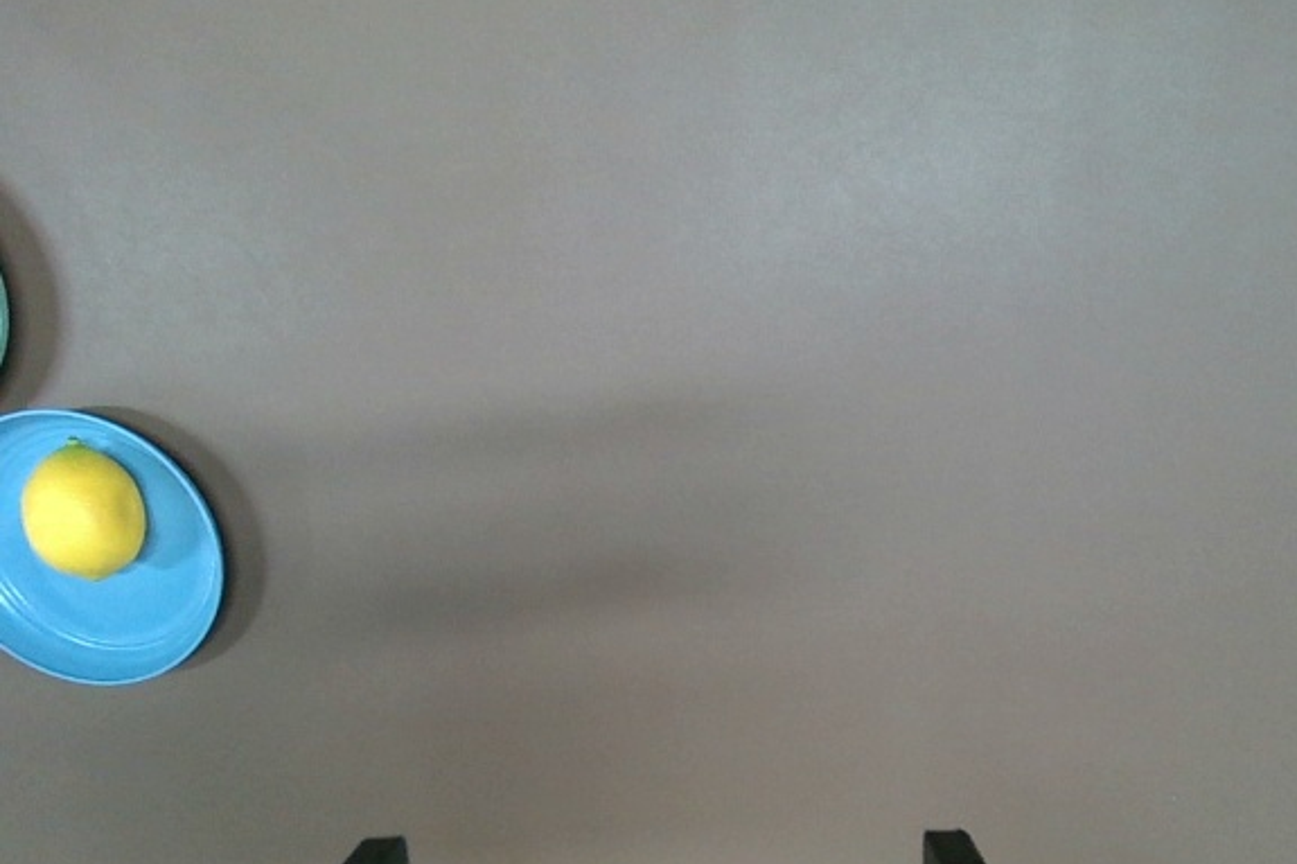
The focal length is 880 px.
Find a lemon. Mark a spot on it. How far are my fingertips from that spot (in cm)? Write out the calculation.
Where the fingertips would meet: pixel (669, 844), depth: about 16.4 cm
Lemon: pixel (82, 510), depth: about 55.1 cm
Forward = object depth - fingertip depth = 55.1 - 16.4 = 38.7 cm
Right of the fingertips: about -40.0 cm
Down from the fingertips: about -7.0 cm
Total distance = sqrt(forward^2 + right^2 + down^2) = sqrt(38.7^2 + (-40.0)^2 + (-7.0)^2) = 56.1 cm
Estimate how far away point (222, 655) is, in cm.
64.1
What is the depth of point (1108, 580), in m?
0.59
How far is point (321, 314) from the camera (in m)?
0.57
